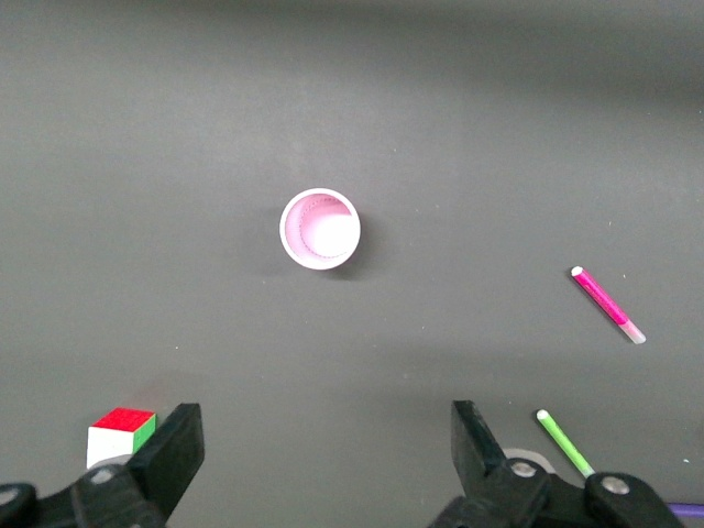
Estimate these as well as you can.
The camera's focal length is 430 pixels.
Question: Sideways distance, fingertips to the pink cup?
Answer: left by 36 mm

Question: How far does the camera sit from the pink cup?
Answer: approximately 562 mm

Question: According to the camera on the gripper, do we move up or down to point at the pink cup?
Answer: up

